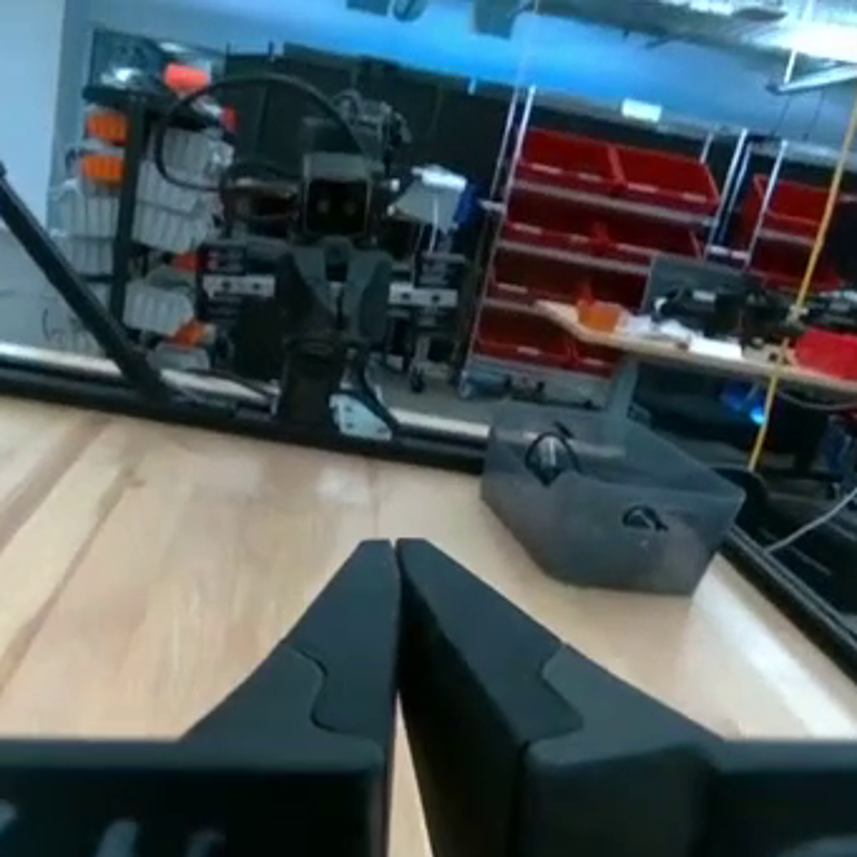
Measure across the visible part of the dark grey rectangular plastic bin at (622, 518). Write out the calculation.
Real size ≈ 18.8 cm
Opposite edges: (482, 472), (724, 533)
Apparent size = sqrt((724 - 482)^2 + (533 - 472)^2) = 250 px
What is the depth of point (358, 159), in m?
0.53
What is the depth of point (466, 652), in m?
0.07
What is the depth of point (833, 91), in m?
4.25
